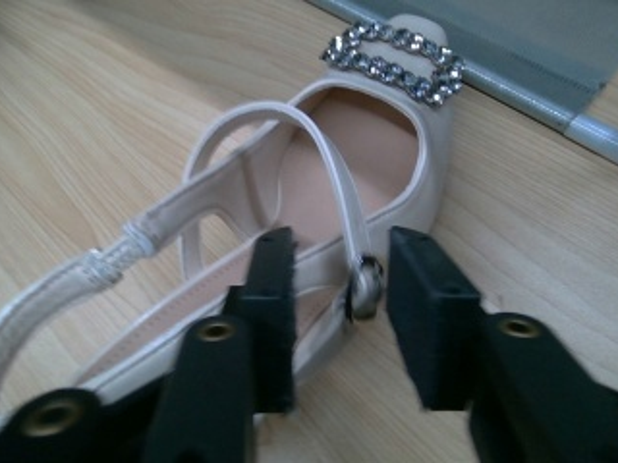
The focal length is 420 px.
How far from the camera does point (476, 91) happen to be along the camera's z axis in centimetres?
21.2

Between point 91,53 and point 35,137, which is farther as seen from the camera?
point 91,53

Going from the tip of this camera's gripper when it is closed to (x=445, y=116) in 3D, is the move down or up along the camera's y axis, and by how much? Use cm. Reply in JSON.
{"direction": "up", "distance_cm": 5.5}

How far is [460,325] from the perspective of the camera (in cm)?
7.3

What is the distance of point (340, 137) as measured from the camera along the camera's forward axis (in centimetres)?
19.3

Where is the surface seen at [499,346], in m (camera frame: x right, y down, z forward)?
(0.030, 0.018, 0.066)

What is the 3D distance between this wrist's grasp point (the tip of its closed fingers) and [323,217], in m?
0.075

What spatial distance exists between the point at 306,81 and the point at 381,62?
6.4 cm

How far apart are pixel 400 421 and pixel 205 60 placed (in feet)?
0.707

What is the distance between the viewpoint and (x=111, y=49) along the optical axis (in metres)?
0.261

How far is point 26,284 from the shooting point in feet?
0.676

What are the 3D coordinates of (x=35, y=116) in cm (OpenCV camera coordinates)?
(-16.3, -6.9, 24.8)

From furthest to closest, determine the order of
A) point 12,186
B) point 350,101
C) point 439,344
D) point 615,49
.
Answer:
point 12,186, point 615,49, point 350,101, point 439,344

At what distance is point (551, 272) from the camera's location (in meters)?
0.174

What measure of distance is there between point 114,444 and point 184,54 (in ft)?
0.782

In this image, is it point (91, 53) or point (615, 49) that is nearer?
point (615, 49)

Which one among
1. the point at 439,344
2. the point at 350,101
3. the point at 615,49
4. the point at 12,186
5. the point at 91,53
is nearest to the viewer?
the point at 439,344

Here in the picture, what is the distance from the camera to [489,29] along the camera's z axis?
8.81 inches

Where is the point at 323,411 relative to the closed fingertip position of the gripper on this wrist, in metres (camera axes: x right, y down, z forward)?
(-0.002, 0.065, 0.054)

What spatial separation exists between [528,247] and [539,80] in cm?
8.8

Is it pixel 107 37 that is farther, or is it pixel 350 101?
pixel 107 37

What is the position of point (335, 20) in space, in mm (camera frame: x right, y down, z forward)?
(15, -123, 243)

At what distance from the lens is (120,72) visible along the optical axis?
0.825 feet

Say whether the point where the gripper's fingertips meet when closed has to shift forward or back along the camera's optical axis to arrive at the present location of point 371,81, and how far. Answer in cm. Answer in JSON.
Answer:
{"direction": "forward", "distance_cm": 5.8}

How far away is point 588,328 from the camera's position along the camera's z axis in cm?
16.4

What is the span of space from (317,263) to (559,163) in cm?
14.3

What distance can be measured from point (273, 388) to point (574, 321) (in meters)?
0.144
